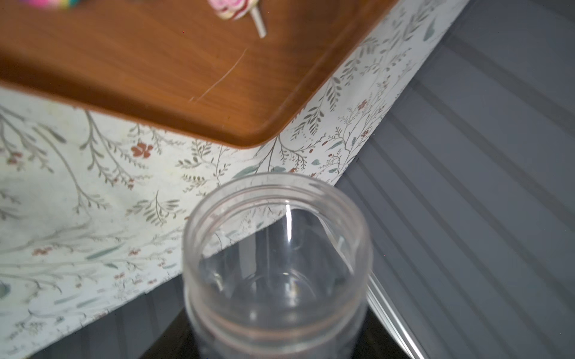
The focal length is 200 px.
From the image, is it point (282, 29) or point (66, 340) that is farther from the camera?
point (66, 340)

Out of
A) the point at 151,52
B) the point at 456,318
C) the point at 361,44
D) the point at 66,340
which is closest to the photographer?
the point at 151,52

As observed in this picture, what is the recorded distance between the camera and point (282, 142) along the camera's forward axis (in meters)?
0.227

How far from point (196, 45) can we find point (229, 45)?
18 mm

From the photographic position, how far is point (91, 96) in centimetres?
10.0

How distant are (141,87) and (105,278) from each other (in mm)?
276

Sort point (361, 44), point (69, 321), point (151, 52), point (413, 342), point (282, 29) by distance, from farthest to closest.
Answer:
point (413, 342), point (69, 321), point (361, 44), point (282, 29), point (151, 52)

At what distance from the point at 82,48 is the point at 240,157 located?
0.134m

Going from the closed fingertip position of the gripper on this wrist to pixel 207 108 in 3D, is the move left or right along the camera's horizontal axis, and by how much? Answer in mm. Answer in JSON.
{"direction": "left", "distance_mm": 50}

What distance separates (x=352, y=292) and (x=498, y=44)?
0.288m

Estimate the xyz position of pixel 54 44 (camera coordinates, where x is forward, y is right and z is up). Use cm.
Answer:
(8.0, -9.0, 4.9)

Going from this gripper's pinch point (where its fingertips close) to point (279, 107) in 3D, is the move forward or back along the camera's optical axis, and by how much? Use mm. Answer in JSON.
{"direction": "forward", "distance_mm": 81}

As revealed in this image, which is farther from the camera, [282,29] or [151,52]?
[282,29]

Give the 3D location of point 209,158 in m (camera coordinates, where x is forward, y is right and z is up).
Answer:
(0.186, -0.064, 0.016)

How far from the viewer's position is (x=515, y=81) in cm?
20.2

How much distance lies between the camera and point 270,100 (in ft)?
0.540

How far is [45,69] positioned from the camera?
84 millimetres

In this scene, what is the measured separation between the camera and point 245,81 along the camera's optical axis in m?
0.138

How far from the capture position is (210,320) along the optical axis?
0.251 feet

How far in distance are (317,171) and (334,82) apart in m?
0.182

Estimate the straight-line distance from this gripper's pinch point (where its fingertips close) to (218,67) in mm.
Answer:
120

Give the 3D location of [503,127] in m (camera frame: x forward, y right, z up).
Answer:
(0.220, 0.246, 0.050)

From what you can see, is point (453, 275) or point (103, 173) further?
point (453, 275)

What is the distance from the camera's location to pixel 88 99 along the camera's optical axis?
10.0 cm

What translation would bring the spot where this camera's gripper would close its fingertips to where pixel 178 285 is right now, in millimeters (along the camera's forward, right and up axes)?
(360, -226, -179)

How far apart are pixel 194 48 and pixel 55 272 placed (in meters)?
0.254

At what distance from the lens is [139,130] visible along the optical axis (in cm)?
13.1
